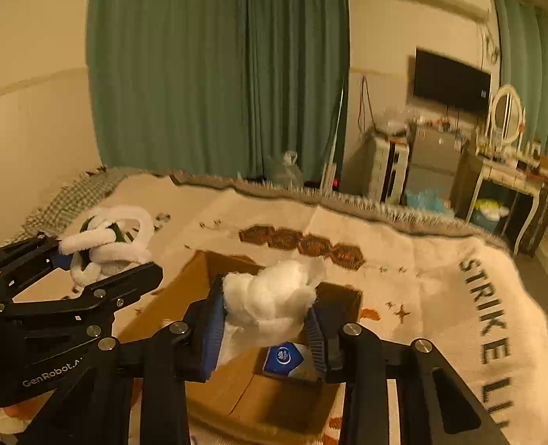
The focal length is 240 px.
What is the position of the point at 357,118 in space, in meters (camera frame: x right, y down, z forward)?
(0.699, -0.863, 1.824)

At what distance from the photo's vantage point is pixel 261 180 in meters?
2.311

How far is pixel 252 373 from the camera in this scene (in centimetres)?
27.3

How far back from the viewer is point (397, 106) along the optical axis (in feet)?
5.353

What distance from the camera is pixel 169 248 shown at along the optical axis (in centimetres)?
46.9

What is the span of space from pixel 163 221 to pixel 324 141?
5.940 feet

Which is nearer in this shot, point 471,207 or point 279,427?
point 279,427

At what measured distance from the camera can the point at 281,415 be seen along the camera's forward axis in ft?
0.732

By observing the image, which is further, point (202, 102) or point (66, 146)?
point (202, 102)

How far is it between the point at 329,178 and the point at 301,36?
131.0 cm

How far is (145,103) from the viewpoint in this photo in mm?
1049

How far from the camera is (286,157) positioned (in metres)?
1.702

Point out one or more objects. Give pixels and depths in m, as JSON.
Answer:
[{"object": "white wad", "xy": [273, 301], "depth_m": 0.102}, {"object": "box", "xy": [265, 400], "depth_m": 0.241}, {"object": "blue packet", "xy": [283, 357], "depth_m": 0.275}]

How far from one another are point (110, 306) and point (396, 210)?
25.51 inches

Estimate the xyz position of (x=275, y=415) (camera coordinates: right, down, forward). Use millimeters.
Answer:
(4, 229, 222)

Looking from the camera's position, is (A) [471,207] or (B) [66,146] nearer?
(B) [66,146]

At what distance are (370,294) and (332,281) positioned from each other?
0.235 feet

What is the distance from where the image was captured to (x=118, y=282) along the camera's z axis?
0.111 m
